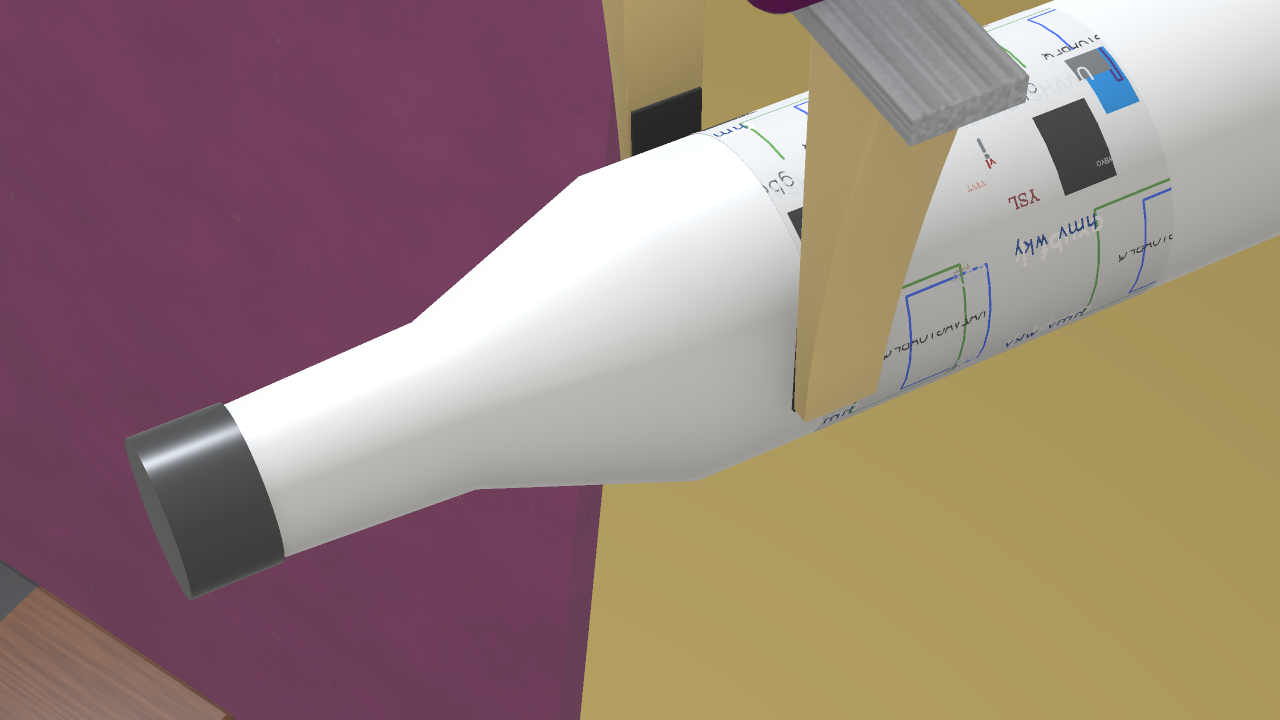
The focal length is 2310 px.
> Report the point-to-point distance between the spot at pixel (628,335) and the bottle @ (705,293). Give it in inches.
0.6 in
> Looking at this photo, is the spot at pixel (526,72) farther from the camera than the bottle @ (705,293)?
Yes
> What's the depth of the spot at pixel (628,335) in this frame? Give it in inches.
15.6 in
